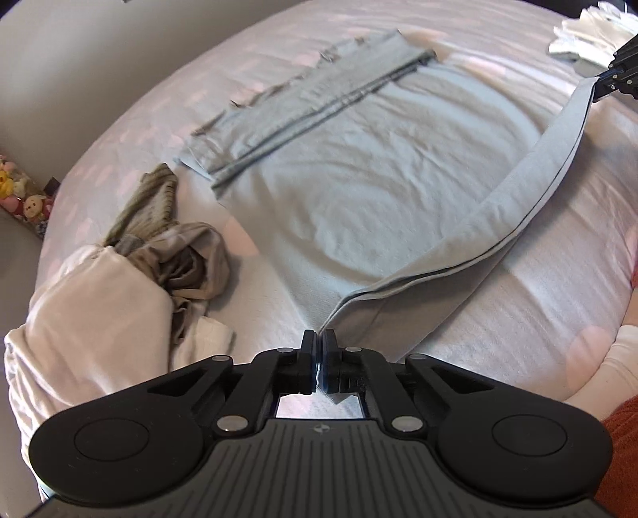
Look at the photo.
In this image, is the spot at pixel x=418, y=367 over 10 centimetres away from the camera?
No.
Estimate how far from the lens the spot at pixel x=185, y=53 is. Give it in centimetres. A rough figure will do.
115 centimetres.
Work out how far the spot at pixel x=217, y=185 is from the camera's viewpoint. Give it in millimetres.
361 millimetres.
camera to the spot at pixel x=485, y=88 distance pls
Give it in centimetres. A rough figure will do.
32 centimetres.
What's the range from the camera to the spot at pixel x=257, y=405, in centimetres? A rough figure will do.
7 centimetres.
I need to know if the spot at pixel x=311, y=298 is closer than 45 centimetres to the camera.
Yes.
